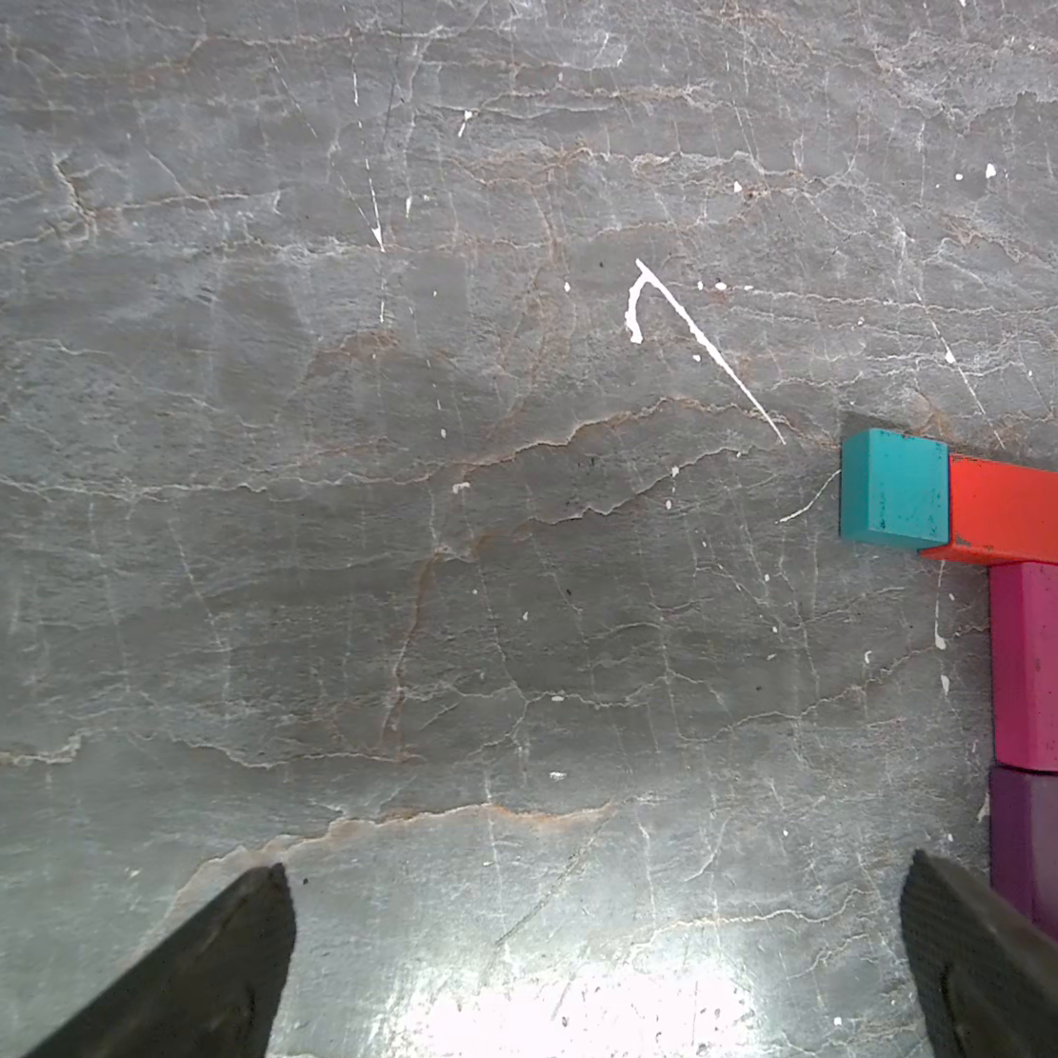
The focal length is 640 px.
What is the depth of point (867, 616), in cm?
20.3
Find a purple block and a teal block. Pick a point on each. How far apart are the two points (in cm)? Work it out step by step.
Purple block: pixel (1042, 807), depth ≈ 19.5 cm
Teal block: pixel (896, 469), depth ≈ 19.5 cm
Difference in the image plane ≈ 10.7 cm
Depth difference = 19.5 - 19.5 = 0.0 cm
Distance = √(difference in the image plane² + depth difference²) = √(10.7² + 0.0²) = 10.7 cm
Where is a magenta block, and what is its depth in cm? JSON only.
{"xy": [1042, 612], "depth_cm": 20.4}
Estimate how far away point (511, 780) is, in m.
0.17
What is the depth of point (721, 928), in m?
0.18
